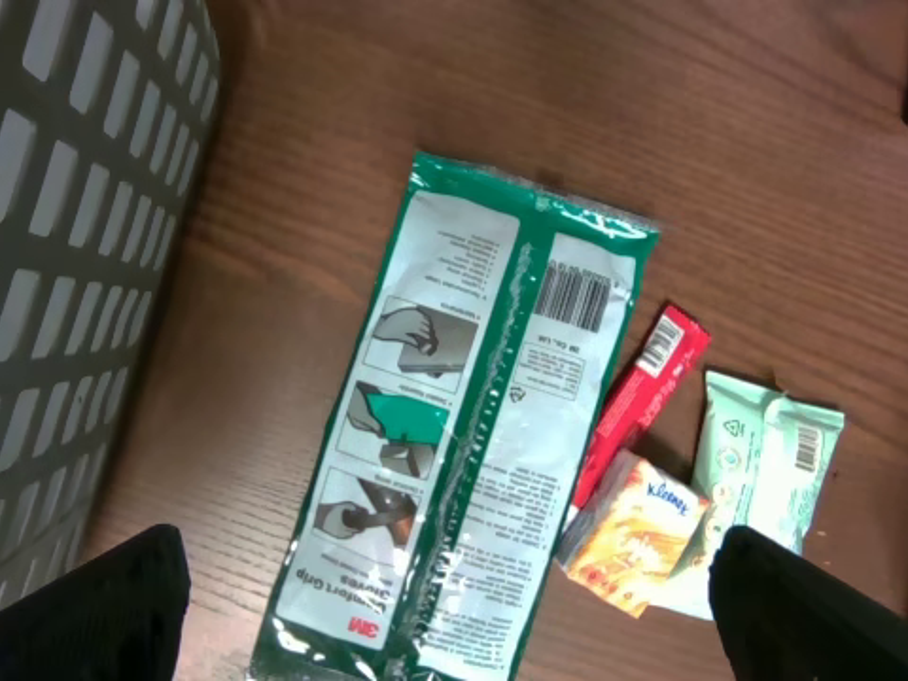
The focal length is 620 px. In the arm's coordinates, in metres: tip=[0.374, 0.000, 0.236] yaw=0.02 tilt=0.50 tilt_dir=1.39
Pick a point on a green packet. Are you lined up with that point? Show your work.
Green packet: pixel (507, 284)
Where the gripper would land: (398, 420)
Offset right in the image ~ 0.056 m
Offset up in the image ~ 0.071 m
Image right, in the arm's axes = (cos(yaw), sin(yaw)) = (cos(0.02), sin(0.02)) = (1.000, 0.020)
Image up, in the arm's axes = (-sin(yaw), cos(yaw)) = (-0.020, 1.000)
Move = offset right * image right + offset up * image up = 0.056 * (1.000, 0.020) + 0.071 * (-0.020, 1.000) = (0.055, 0.072) m
Goal = tip + move = (0.374, 0.000) + (0.055, 0.072) = (0.429, 0.072) m
Length of the move = sqrt(0.055**2 + 0.072**2) = 0.091 m
Lined up (within 0.02 m)? 0.091 >= 0.02, so no
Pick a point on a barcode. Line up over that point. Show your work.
Barcode: pixel (576, 294)
Where the gripper would land: (398, 420)
Offset right in the image ~ 0.093 m
Offset up in the image ~ 0.067 m
Image right, in the arm's axes = (cos(yaw), sin(yaw)) = (cos(0.02), sin(0.02)) = (1.000, 0.020)
Image up, in the arm's axes = (-sin(yaw), cos(yaw)) = (-0.020, 1.000)
Move = offset right * image right + offset up * image up = 0.093 * (1.000, 0.020) + 0.067 * (-0.020, 1.000) = (0.092, 0.069) m
Goal = tip + move = (0.374, 0.000) + (0.092, 0.069) = (0.466, 0.069) m
Length of the move = sqrt(0.092**2 + 0.069**2) = 0.115 m
Lined up to begin with (within 0.02 m)? 0.115 >= 0.02, so no
